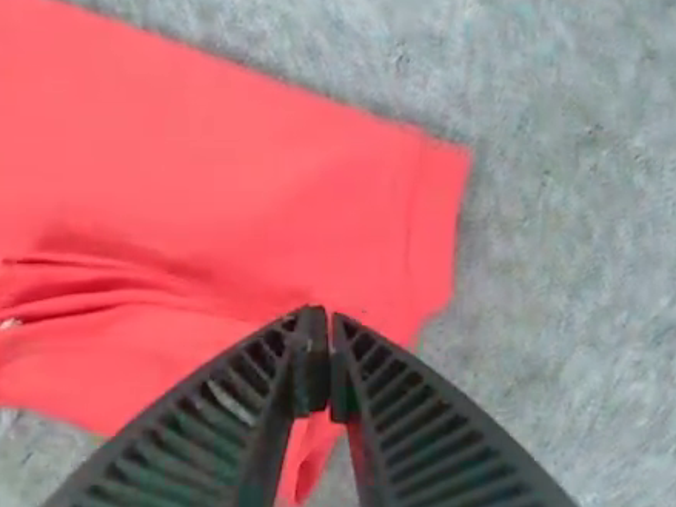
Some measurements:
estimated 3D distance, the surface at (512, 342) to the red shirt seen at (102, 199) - 16.5 cm
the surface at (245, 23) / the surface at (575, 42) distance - 12.7 cm
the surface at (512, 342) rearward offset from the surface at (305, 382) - 15.6 cm
